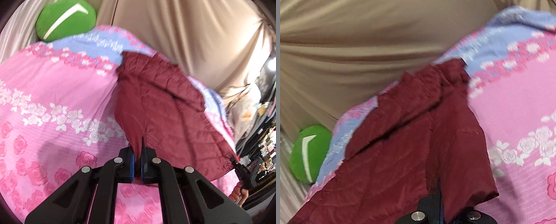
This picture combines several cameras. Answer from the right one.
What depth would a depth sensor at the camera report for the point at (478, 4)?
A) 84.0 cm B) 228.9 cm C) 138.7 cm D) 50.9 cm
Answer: D)
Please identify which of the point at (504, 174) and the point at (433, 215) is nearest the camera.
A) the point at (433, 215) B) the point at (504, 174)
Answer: A)
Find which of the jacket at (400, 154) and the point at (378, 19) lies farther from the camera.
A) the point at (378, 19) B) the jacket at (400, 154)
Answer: A)
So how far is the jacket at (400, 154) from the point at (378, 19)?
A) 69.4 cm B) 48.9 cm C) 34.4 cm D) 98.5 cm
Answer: B)
